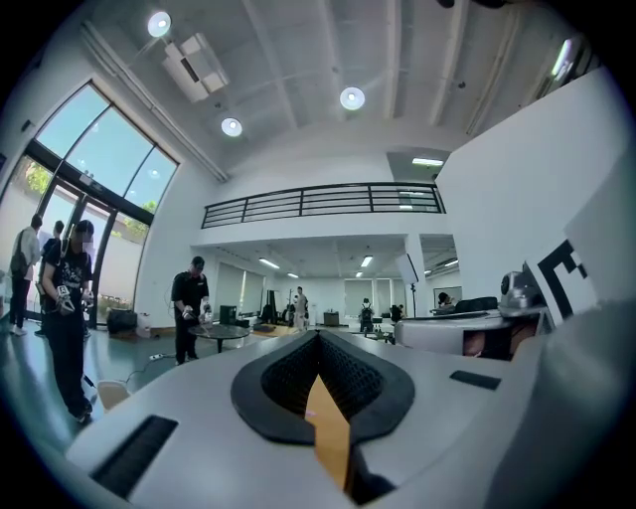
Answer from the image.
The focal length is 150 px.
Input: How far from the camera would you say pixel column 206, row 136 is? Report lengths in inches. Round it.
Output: 111in
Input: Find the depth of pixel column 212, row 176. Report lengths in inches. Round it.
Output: 142in
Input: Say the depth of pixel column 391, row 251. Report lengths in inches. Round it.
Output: 141in
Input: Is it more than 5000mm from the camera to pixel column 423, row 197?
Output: nope
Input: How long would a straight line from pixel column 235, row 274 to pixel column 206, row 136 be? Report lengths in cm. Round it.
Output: 430cm
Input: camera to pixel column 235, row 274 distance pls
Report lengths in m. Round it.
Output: 4.77m
